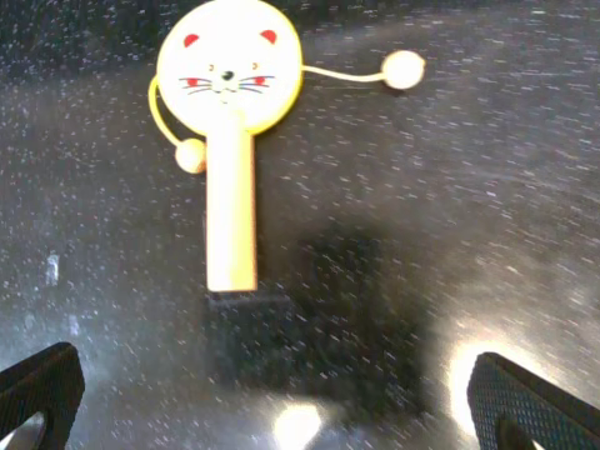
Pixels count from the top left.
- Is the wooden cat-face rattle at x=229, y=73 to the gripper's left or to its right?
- Left.
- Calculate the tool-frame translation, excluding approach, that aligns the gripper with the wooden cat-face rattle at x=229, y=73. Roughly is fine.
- 2 centimeters to the left, 6 centimeters up.
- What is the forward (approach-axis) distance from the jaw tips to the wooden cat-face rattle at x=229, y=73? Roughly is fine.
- 6 centimeters.
